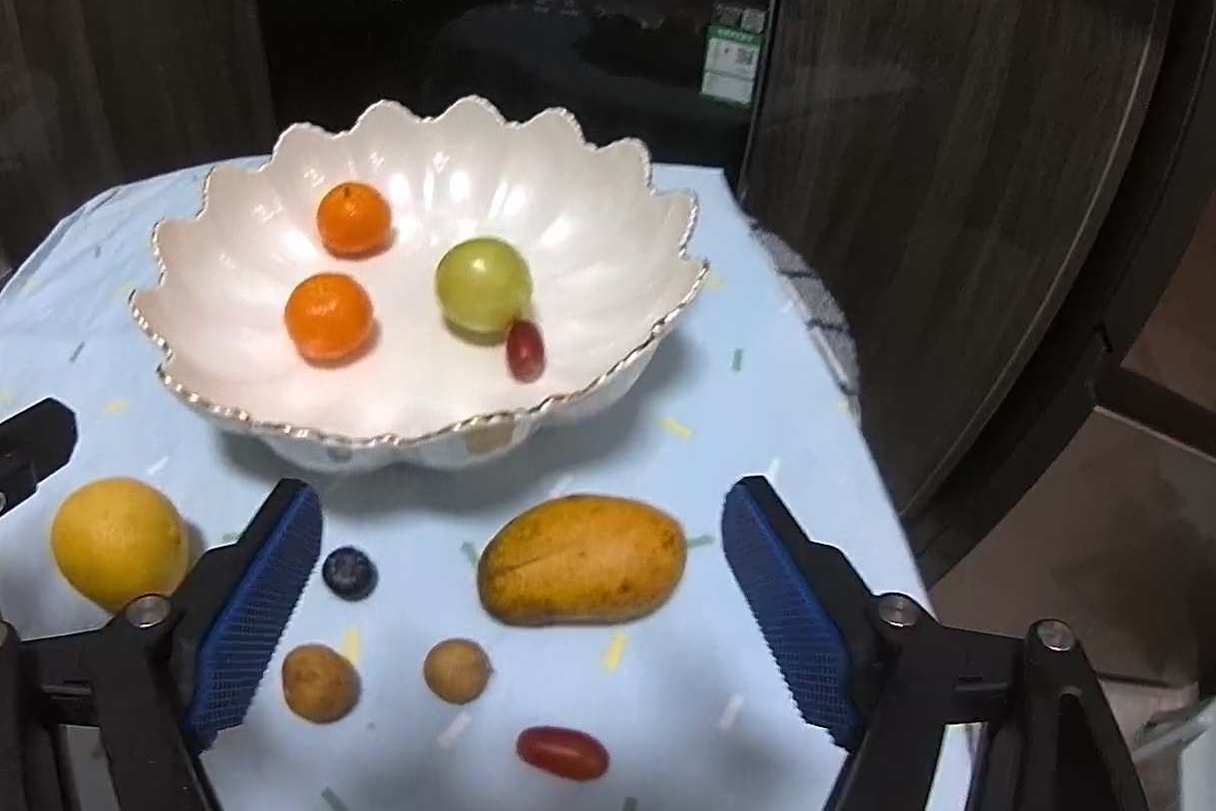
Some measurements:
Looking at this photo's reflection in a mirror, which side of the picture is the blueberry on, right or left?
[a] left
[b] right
b
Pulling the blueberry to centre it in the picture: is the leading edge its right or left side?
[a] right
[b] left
a
